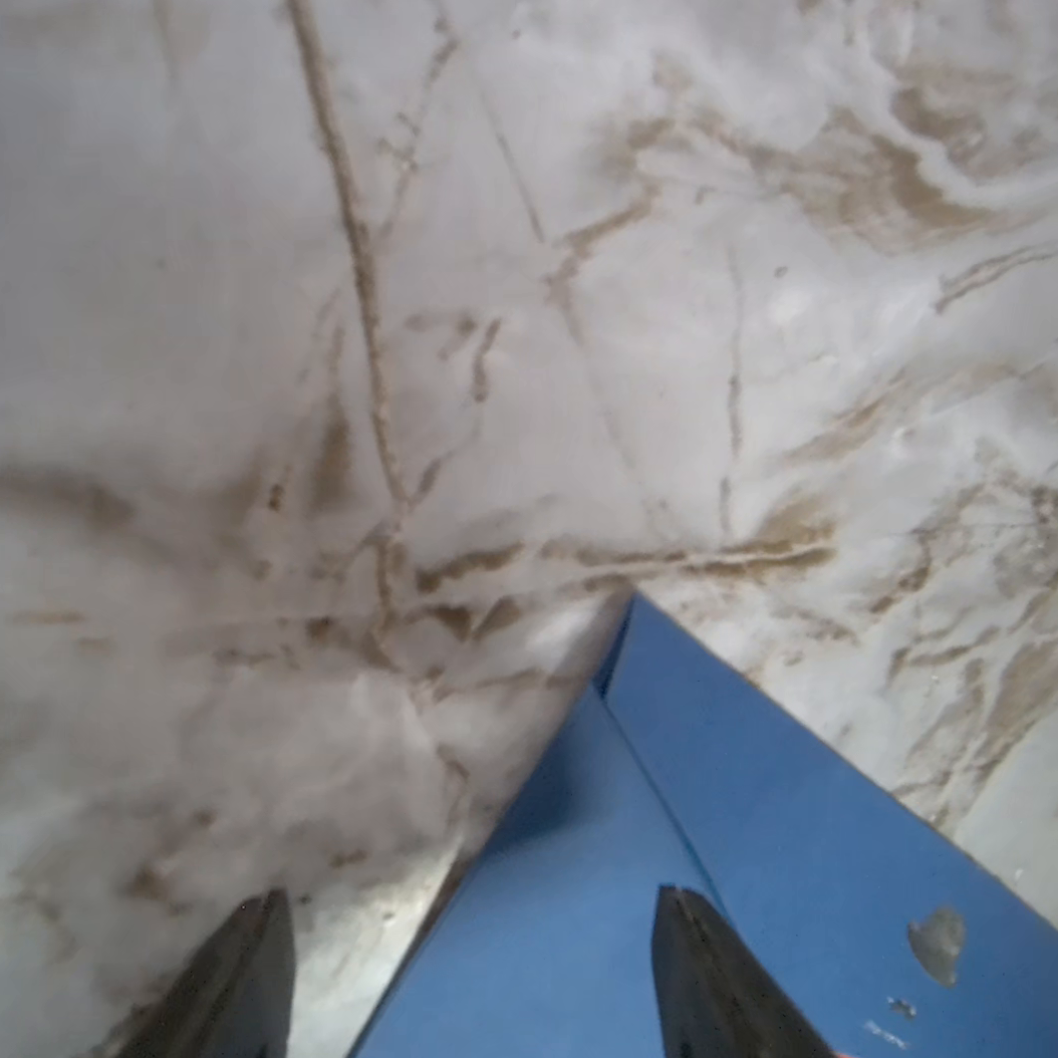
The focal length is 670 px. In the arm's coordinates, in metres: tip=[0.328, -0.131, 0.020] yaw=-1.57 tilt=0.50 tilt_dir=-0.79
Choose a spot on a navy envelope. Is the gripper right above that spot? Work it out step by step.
Navy envelope: pixel (684, 786)
Spot straight below the gripper: (450, 878)
Offset right in the picture: about 0.042 m
Offset up in the picture: about 0.008 m
Picture right, in the arm's axes = (cos(yaw), sin(yaw)) = (cos(-1.57), sin(-1.57)) = (0.001, -1.000)
Picture up, in the arm's axes = (-sin(yaw), cos(yaw)) = (1.000, 0.001)
Move = offset right * picture right + offset up * picture up = 0.042 * (0.001, -1.000) + 0.008 * (1.000, 0.001) = (0.008, -0.042) m
New position = tip + move = (0.328, -0.131) + (0.008, -0.042) = (0.336, -0.173) m
Distance to move = sqrt(0.008^2 + (-0.042)^2) = 0.043 m
Lined up (within 0.02 m)? 0.043 >= 0.02, so no
